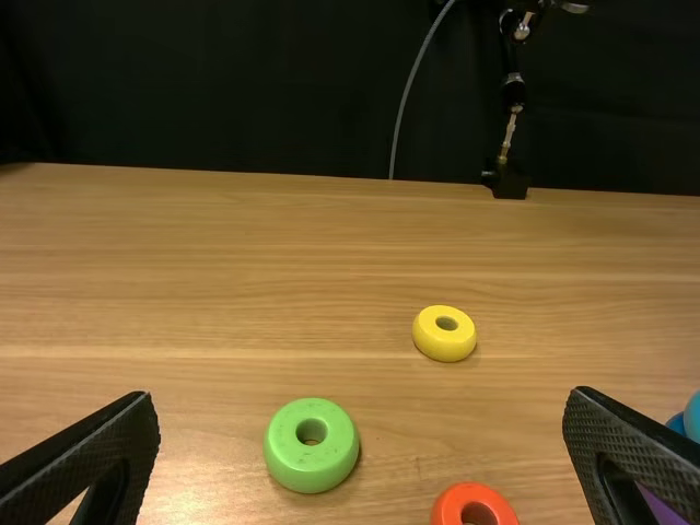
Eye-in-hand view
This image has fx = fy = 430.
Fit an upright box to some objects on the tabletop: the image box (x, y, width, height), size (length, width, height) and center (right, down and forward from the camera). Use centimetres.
1. green toy ring: [264, 398, 96, 95]; [4.9, 4.6, 2.1]; [-2.1, 10.3, 23.7] cm

